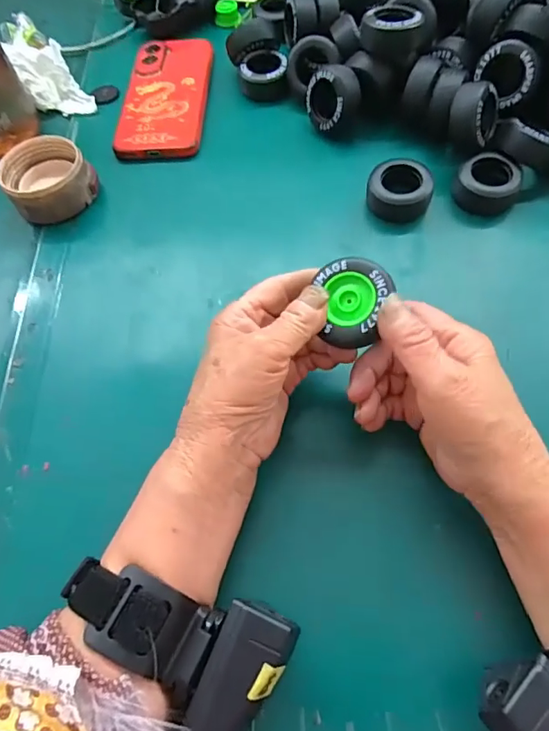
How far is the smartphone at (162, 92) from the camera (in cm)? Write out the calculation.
Opposite edges: (173, 40), (154, 159)
Actual span across the line of sight: about 11.5 cm
Apparent span = sqrt((173 - 154)^2 + (159 - 40)^2) = 121 px
Focal length: about 490 px
Distance = focal length * actual span / apparent span = 490 * 11.5 / 121 = 46.6 cm
